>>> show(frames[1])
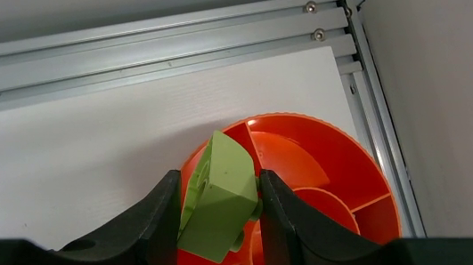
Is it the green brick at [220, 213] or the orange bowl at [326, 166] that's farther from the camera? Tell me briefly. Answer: The orange bowl.
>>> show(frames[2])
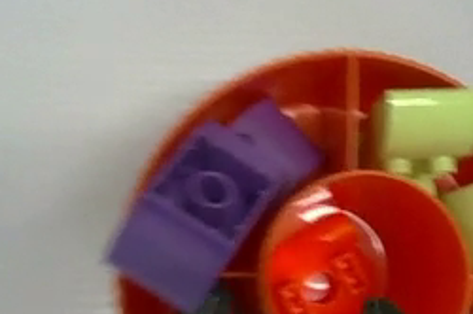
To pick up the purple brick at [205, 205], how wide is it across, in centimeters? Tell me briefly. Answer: Approximately 3.1 cm.
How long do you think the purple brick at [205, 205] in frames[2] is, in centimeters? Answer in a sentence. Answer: I'd guess 5.7 cm.
